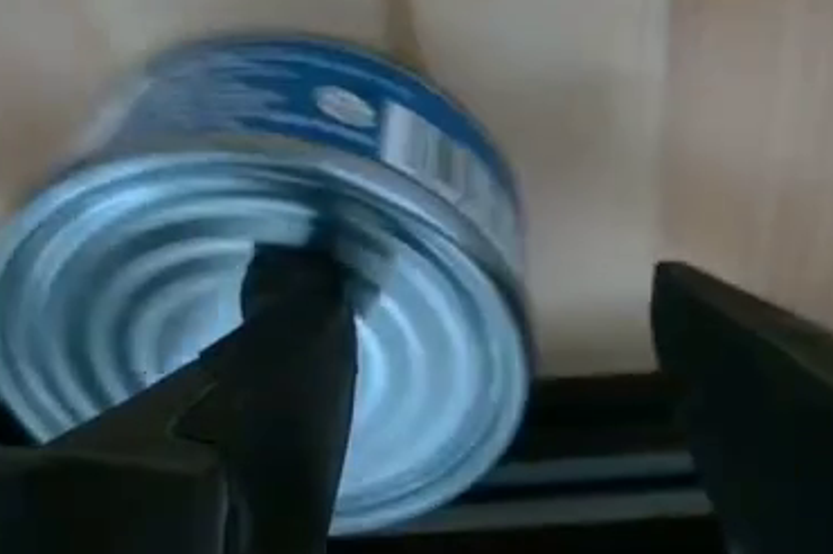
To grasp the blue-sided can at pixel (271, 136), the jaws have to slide left.
